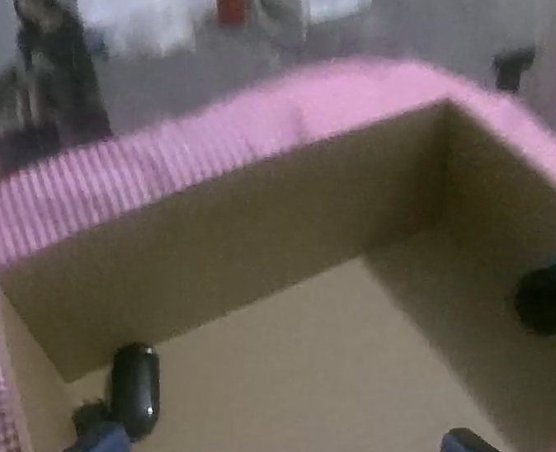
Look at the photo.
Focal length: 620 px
**Question:** At which pixel can you see a cardboard box, and how far away, in millimetres?
**Answer:** column 251, row 210, 370 millimeters

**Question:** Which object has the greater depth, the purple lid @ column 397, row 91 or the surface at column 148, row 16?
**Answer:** I can't find the purple lid in this picture.

**Question:** Can you tell if the surface at column 247, row 250 is more than 200 millimeters away from the camera?
**Answer:** yes

**Question:** How far is the surface at column 446, row 248 from where the picture was taken?
**Answer:** about 434 millimeters

